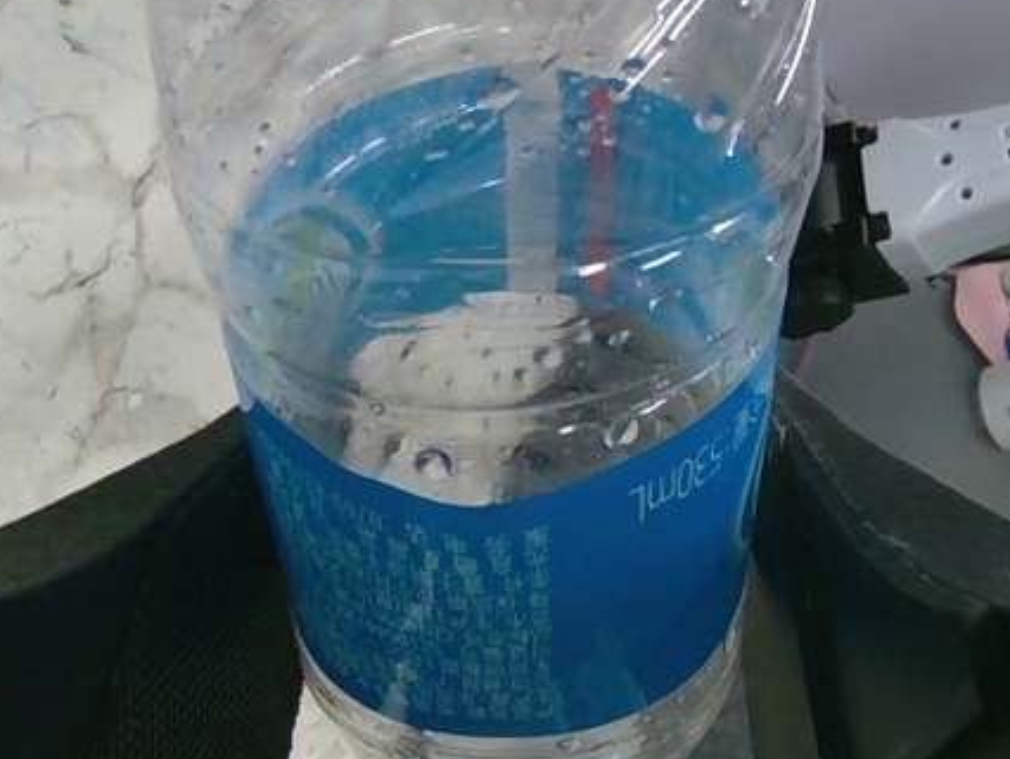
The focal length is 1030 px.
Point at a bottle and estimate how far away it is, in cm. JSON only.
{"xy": [518, 402], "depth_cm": 8.3}
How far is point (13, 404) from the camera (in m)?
0.323
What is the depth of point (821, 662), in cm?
9.1
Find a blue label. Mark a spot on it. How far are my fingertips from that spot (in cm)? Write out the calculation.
Where the fingertips would meet: pixel (530, 371), depth ≈ 14.9 cm
Blue label: pixel (510, 620), depth ≈ 8.9 cm
Ahead = object depth - fingertip depth = 8.9 - 14.9 = -6.0 cm
Right of the fingertips ≈ 0.1 cm
Down from the fingertips ≈ 1.4 cm
Distance = √(ahead² + right² + down²) = √((-6.0)² + 0.1² + 1.4²) = 6.2 cm
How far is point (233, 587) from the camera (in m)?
0.098
